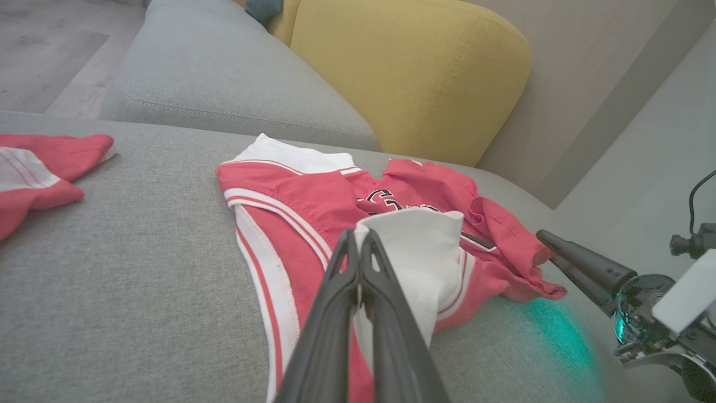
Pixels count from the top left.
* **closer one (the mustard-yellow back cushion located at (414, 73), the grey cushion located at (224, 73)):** the grey cushion
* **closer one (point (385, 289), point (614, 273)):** point (385, 289)
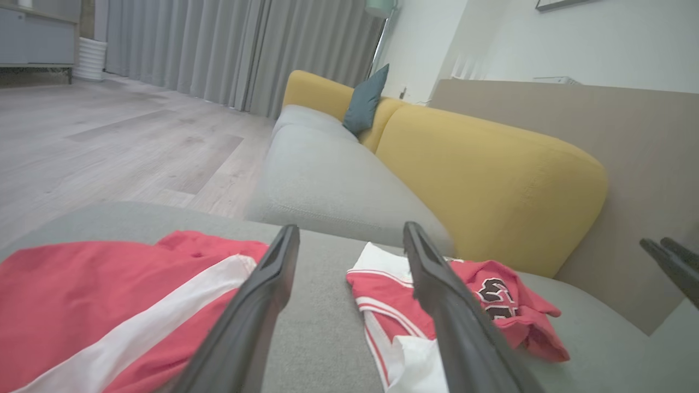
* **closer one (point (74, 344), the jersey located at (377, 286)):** point (74, 344)
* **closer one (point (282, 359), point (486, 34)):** point (282, 359)
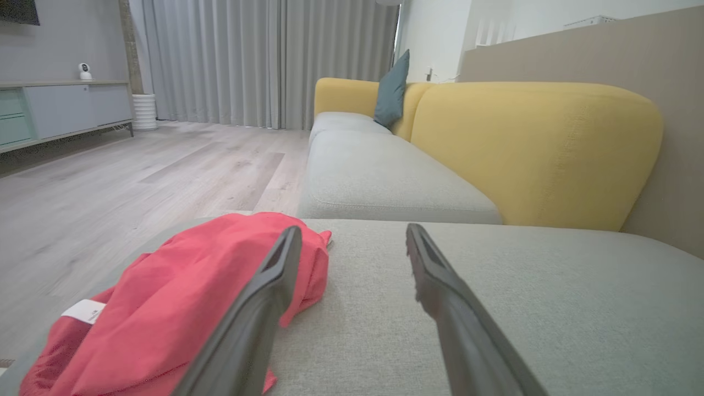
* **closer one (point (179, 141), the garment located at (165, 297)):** the garment located at (165, 297)
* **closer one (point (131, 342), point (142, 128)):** point (131, 342)
